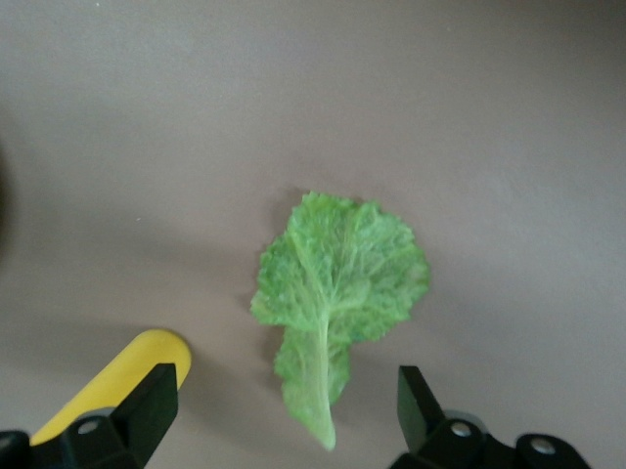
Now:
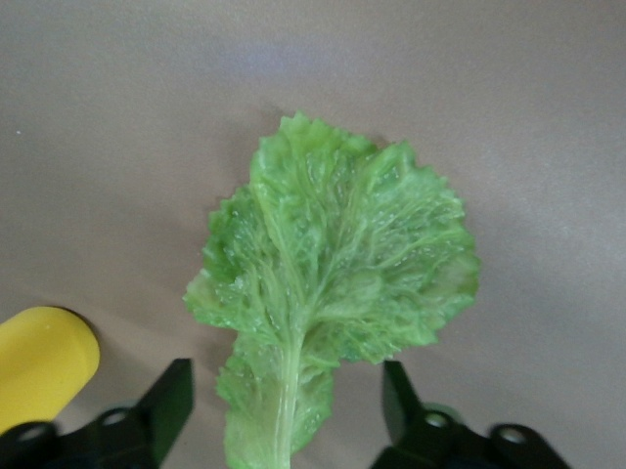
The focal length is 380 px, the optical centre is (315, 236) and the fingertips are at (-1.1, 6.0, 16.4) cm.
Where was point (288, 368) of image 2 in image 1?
[320, 346]
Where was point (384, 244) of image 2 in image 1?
[369, 261]
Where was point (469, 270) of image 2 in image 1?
[422, 270]
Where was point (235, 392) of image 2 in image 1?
[288, 366]
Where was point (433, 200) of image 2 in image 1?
[394, 231]
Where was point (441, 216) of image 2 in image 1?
[400, 240]
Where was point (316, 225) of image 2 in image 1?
[327, 253]
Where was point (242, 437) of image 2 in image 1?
[296, 395]
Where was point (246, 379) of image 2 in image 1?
[294, 357]
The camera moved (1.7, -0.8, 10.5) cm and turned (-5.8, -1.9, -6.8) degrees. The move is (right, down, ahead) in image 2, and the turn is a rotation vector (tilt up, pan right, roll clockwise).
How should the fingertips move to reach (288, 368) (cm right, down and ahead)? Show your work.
Match in image 1: (320, 346)
Lens distortion: small
With the camera's turn undone = (320, 346) rotated by (5.8, 1.9, 6.8) degrees = (322, 306)
Disparity in y = 306 - 368 = -62 px
Pixels from centre = 306 - 236 = 70 px
Depth = (focal length * move down - pixels from centre * move ahead) / disparity = (380 * (-0.8) - 70 * 10.5) / (-62) = (-304 - 735) / (-62) = -1039 / (-62) = 16.8 cm
Right of the camera = (x - centre x) * depth / focal length = (288 - 315) * 16.8 / 380 = -1.2 cm
Down from the camera = (y - centre y) * depth / focal length = (368 - 236) * 16.8 / 380 = 5.8 cm
From the fingertips = (right, down, depth) - fingertips = (-1.2, 5.8, 16.8) - (-1.1, 6.0, 16.4) = (-0.1, -0.2, 0.4) cm
If I closed now, would that point be between the fingertips? yes
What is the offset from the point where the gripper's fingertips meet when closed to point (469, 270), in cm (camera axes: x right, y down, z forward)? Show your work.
Match in image 1: (422, 270)
Lens distortion: small
With the camera's turn undone = (422, 270) rotated by (5.8, 1.9, 6.8) degrees = (433, 245)
Disparity in x = 433 - 469 = -36 px
Pixels from centre = 433 - 315 = 118 px
Depth = (focal length * move right - pixels from centre * move ahead) / disparity = (380 * 1.7 - 118 * 10.5) / (-36) = (646 - 1239) / (-36) = -593 / (-36) = 16.5 cm
Right of the camera = (x - centre x) * depth / focal length = (469 - 315) * 16.5 / 380 = 6.7 cm
Down from the camera = (y - centre y) * depth / focal length = (270 - 236) * 16.5 / 380 = 1.5 cm
From the fingertips = (right, down, depth) - fingertips = (6.7, 1.5, 16.5) - (-1.1, 6.0, 16.4) = (7.8, -4.5, 0.1) cm
If I closed now, would that point be between the fingertips? no
